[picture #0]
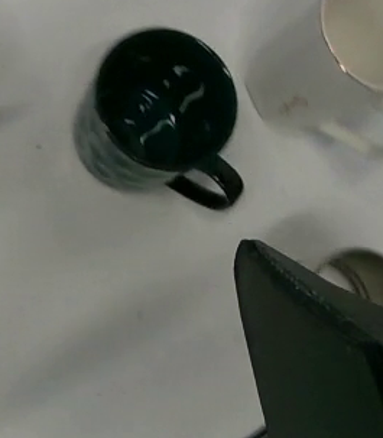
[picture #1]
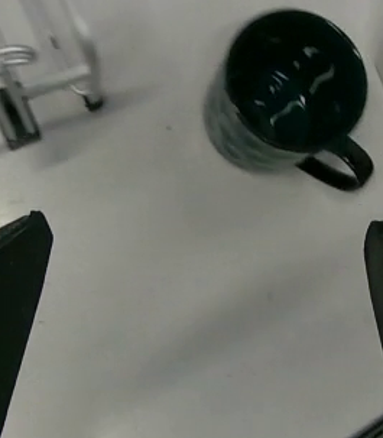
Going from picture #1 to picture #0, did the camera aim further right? yes
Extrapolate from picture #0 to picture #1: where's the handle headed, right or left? right
